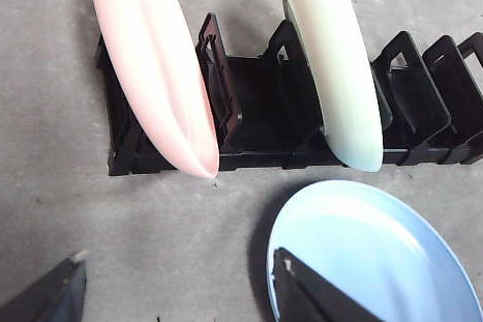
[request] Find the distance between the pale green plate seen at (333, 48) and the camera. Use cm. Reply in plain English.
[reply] The pale green plate sits about 29.9 centimeters away.
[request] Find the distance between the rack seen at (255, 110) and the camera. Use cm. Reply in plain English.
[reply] The rack sits about 44.4 centimeters away.
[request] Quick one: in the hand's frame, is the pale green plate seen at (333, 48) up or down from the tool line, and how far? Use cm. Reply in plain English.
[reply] The gripper should go 2.8 centimeters up.
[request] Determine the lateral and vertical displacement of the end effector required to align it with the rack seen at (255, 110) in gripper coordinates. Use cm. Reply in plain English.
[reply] It's 7.0 centimeters to the right and 4.8 centimeters down.
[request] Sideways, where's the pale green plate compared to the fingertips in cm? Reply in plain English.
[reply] That's 9.6 centimeters to the right.
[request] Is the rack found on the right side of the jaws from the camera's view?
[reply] yep
